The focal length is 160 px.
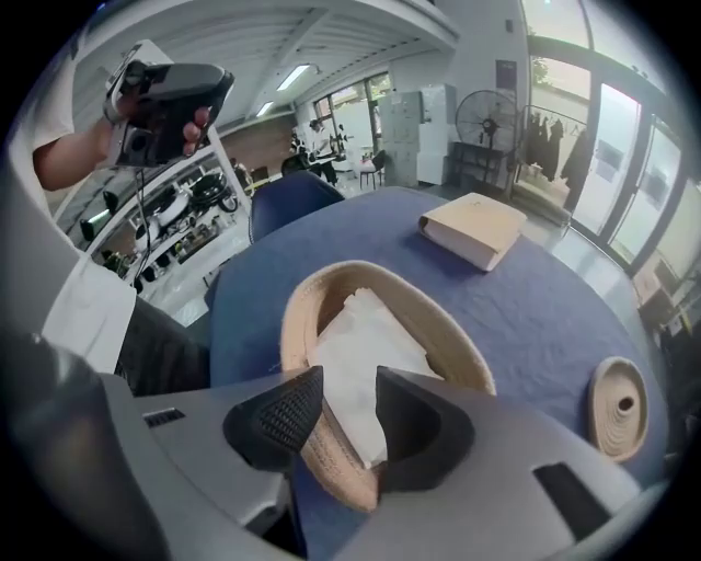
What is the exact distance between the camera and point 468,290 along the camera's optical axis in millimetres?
217

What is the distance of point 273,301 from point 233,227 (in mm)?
1873

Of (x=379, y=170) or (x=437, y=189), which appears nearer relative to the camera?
(x=437, y=189)

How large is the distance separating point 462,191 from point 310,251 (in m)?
2.93

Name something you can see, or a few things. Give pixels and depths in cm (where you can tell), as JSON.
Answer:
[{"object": "oval woven tissue box", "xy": [294, 320]}, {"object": "tan book", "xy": [473, 228], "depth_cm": 24.3}]

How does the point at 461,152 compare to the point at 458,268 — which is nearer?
the point at 458,268

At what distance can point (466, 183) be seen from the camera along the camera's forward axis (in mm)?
2027

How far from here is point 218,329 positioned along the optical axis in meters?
0.24

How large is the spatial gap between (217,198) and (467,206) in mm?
1482

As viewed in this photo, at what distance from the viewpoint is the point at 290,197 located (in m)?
0.65

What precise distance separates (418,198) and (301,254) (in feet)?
1.20

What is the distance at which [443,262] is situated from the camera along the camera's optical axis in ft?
0.85

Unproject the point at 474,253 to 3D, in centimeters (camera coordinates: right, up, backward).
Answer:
(20.5, 4.9, -23.3)

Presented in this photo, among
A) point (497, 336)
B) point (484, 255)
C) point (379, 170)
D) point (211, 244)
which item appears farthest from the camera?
point (379, 170)

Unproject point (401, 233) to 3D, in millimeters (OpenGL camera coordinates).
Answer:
(107, 103, -330)

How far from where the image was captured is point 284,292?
27.1 centimetres

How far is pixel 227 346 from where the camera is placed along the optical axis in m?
0.21

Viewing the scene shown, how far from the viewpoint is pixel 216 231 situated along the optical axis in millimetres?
1593
